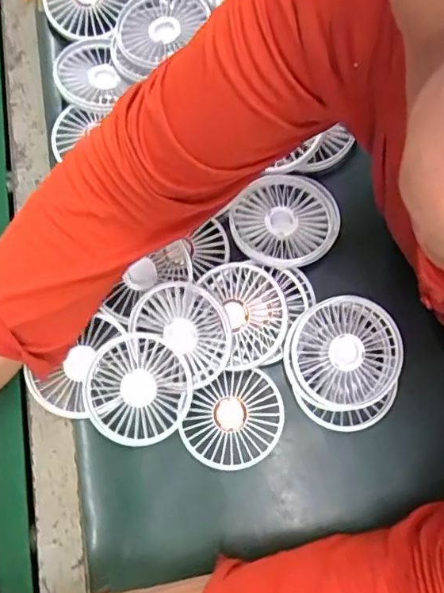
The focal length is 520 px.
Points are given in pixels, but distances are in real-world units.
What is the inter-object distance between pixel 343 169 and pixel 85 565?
406mm

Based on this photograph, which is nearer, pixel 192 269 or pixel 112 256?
pixel 112 256

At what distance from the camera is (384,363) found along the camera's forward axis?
0.415 meters

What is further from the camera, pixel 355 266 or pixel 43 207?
pixel 355 266

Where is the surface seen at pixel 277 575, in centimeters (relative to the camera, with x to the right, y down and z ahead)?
(3.8, 19.0, 34.2)

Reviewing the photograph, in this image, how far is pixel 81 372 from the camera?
17.08 inches

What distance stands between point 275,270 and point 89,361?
17.2 centimetres

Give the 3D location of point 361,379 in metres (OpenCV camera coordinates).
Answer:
(0.117, 0.070, 0.423)

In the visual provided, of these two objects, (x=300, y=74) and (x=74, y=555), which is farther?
(x=74, y=555)

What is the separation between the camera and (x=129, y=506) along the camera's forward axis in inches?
16.71

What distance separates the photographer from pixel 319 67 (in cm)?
25.9

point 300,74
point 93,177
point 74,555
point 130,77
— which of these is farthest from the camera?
point 130,77

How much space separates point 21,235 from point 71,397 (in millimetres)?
150

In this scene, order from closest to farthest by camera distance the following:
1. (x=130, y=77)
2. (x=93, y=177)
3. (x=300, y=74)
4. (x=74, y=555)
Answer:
(x=300, y=74), (x=93, y=177), (x=74, y=555), (x=130, y=77)

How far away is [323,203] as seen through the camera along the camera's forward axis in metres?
0.457

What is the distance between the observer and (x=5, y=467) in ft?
1.462

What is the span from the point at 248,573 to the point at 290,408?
0.445 ft

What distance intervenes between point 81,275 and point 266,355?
0.157m

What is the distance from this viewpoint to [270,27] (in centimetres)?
25.7

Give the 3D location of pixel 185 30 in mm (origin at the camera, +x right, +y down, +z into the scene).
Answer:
(-33, -244, 488)

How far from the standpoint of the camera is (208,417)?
42.5 centimetres

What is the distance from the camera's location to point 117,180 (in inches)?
13.48

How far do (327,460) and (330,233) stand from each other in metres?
0.194
